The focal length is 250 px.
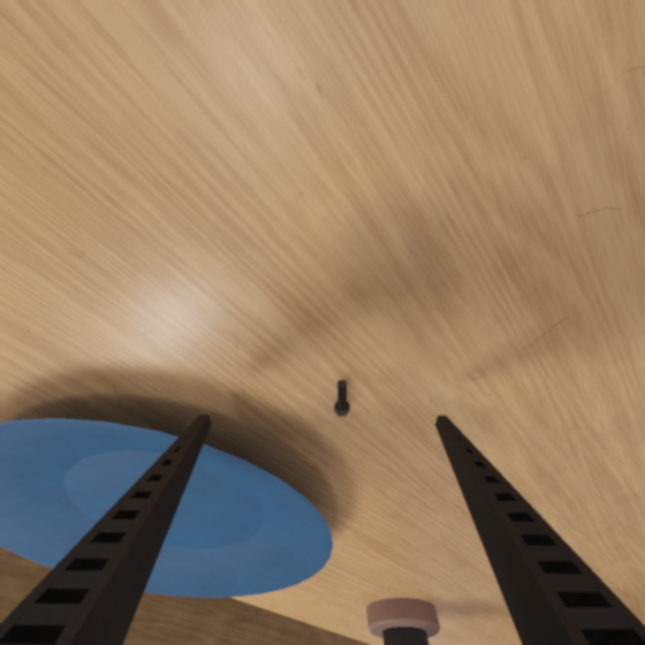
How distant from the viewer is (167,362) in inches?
5.21

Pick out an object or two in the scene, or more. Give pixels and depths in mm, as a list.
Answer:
- bolt [341,403]: 136 mm
- plate [207,528]: 219 mm

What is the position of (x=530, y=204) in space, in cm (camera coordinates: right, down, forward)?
(7.5, -4.3, 9.1)

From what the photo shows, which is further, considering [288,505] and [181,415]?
[288,505]

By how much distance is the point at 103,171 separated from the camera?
89mm

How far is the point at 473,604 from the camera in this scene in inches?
12.41

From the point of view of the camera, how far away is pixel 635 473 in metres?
0.170

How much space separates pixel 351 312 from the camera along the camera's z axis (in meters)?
0.115

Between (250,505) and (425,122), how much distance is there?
10.00 inches

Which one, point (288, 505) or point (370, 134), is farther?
point (288, 505)

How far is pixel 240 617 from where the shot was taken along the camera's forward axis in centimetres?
60.5

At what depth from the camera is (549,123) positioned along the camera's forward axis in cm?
7.9

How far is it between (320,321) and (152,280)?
0.076m

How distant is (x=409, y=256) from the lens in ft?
0.332

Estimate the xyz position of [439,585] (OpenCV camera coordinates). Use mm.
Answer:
(133, 300, 286)

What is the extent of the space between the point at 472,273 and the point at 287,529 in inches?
9.04

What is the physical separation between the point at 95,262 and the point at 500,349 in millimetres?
188

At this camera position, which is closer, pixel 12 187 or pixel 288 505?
pixel 12 187
